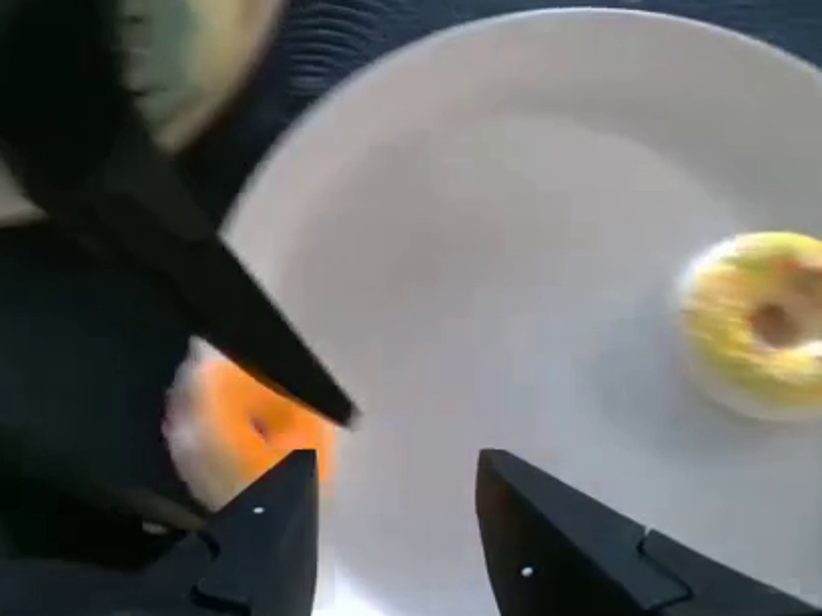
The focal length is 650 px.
Consider the yellow mini donut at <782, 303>. Is the white plate at <480, 209> to its right or its left in the image? left
Down or up in the picture: which way must the white plate at <480, 209> go to end up at the yellow mini donut? down
